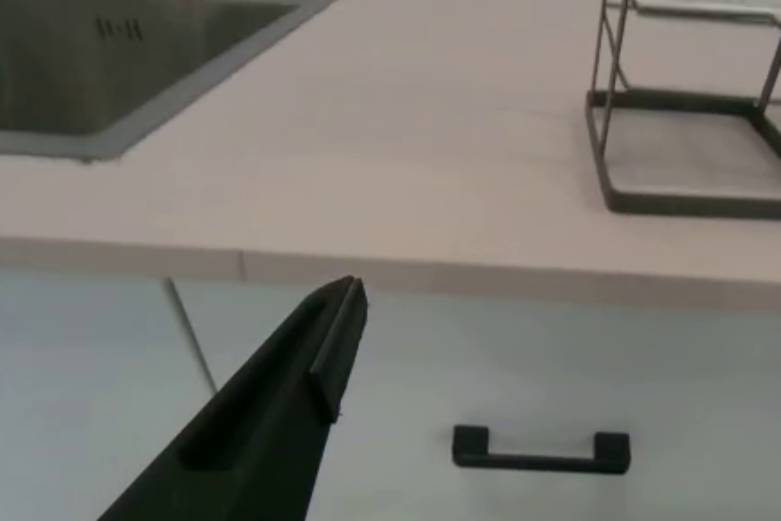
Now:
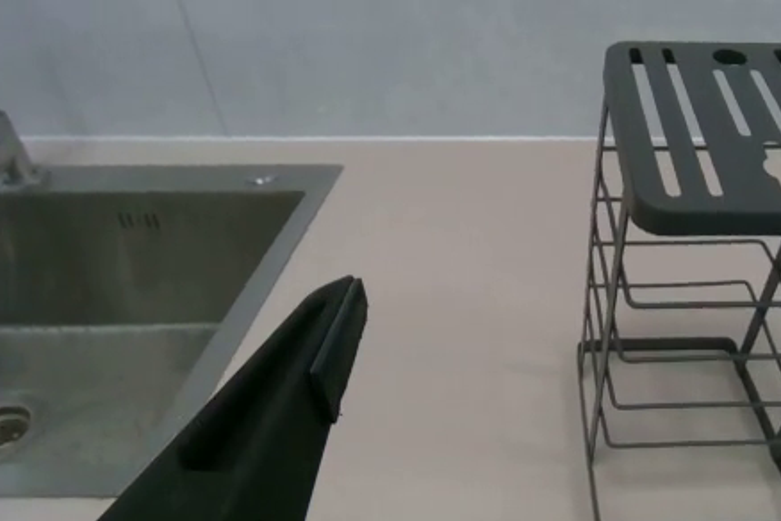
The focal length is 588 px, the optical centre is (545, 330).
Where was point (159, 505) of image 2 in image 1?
on the gripper
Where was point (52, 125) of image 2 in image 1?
out of view
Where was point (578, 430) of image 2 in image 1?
[585, 148]
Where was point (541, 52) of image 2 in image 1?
out of view
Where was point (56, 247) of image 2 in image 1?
[26, 54]
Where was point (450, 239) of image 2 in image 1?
[451, 42]
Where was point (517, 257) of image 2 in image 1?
[521, 57]
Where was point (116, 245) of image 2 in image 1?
[94, 56]
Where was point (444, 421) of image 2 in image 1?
[441, 132]
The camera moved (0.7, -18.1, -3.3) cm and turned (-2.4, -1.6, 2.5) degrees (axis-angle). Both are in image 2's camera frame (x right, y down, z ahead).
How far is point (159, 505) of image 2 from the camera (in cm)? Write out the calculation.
Same point in image 1: it moves with the camera, so can't triangulate
Depth by eye ≈ 7.3 cm
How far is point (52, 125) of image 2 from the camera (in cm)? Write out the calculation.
Same point in image 1: out of view, so can't triangulate
Depth by eye ≈ 65.8 cm
